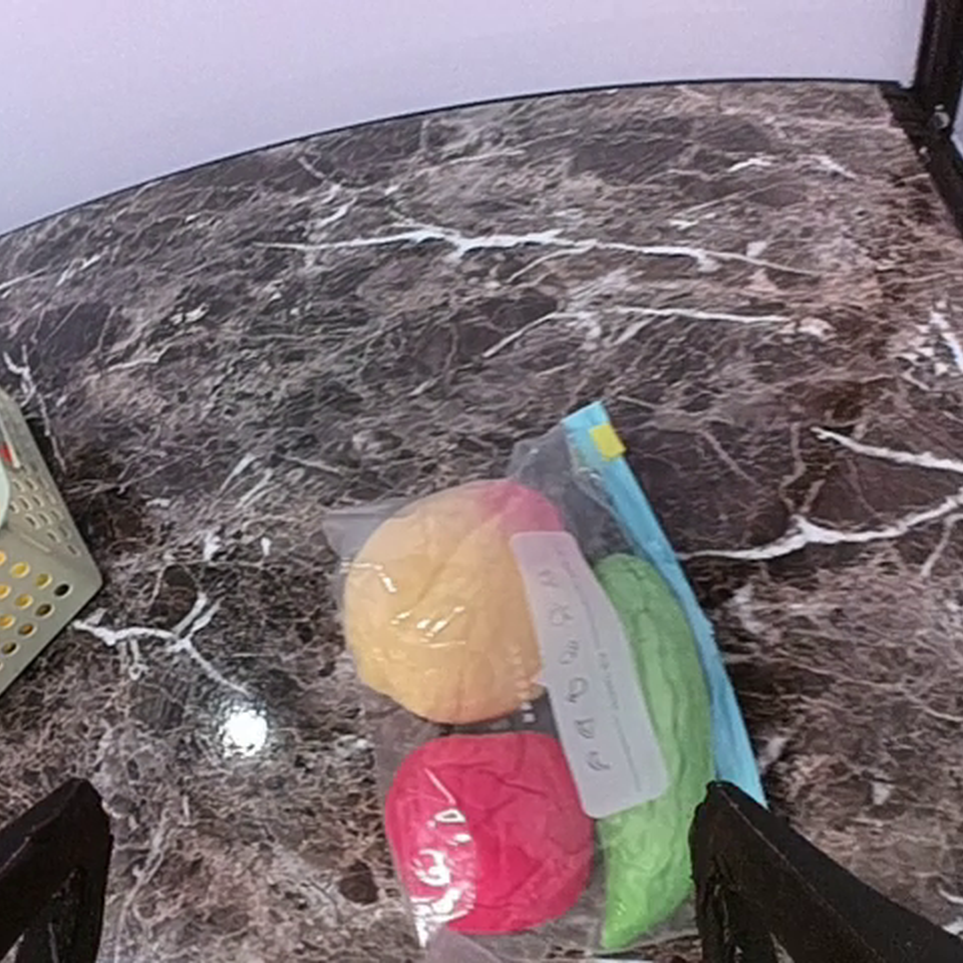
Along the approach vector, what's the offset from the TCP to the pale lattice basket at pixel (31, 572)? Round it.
18 centimetres.
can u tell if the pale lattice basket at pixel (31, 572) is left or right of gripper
Left.
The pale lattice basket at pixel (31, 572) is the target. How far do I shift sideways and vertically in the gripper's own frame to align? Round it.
17 centimetres to the left and 7 centimetres down.
